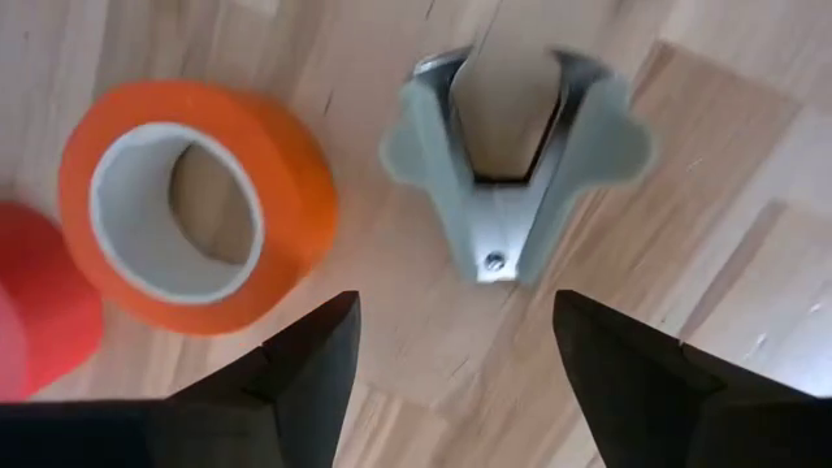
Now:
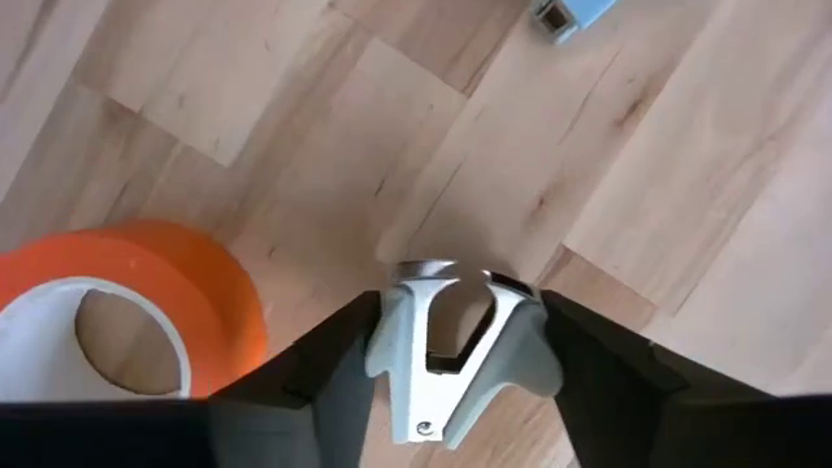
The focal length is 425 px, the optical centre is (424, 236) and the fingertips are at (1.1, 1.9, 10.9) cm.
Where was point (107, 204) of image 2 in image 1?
[173, 77]
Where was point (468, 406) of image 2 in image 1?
[544, 224]
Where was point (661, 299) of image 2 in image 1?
[805, 95]
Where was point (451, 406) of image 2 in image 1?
[526, 231]
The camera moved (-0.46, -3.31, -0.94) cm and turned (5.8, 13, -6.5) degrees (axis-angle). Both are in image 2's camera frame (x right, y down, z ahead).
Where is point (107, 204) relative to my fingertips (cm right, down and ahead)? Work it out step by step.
Same point in image 1: (173, 77)
Lens distortion: small
Without the rotation = (173, 77) rotated by (-5.8, -13, 6.5) degrees = (56, 65)
Disparity in y = 65 − 204 = -139 px
Pixels from centre = 65 − 236 = -171 px
Depth = (focal length × move down − pixels from centre × move ahead) / disparity = (425 × (-3.31) − (-171) × (-0.94)) / (-139) = (-1406.75 − 160.74) / (-139) = -1567.49 / (-139) = 11.3 cm
Right of the camera = (x − centre x) × depth / focal length = (107 − 424) × 11.3 / 425 = -8.4 cm
Down from the camera = (y − centre y) × depth / focal length = (204 − 236) × 11.3 / 425 = -0.9 cm
Offset = (right, down, depth) − fingertips = (-8.4, -0.9, 11.3) − (1.1, 1.9, 10.9) = (-9.5, -2.8, 0.4) cm
Would the fingertips close on that exact spot? no
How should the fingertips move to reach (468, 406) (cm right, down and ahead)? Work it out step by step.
Same point in image 1: (544, 224)
Lens distortion: small
Without the rotation = (544, 224) rotated by (-5.8, -13, 6.5) degrees = (443, 275)
Disparity in y = 275 − 406 = -131 px
Pixels from centre = 275 − 236 = 39 px
Depth = (focal length × move down − pixels from centre × move ahead) / disparity = (425 × (-3.31) − 39 × (-0.94)) / (-131) = (-1406.75 − (-36.66)) / (-131) = -1370.09 / (-131) = 10.5 cm
Right of the camera = (x − centre x) × depth / focal length = (468 − 424) × 10.5 / 425 = 1.1 cm
Down from the camera = (y − centre y) × depth / focal length = (406 − 236) × 10.5 / 425 = 4.2 cm
Offset = (right, down, depth) − fingertips = (1.1, 4.2, 10.5) − (1.1, 1.9, 10.9) = (0.0, 2.3, -0.4) cm
Would the fingertips close on that exact spot? no
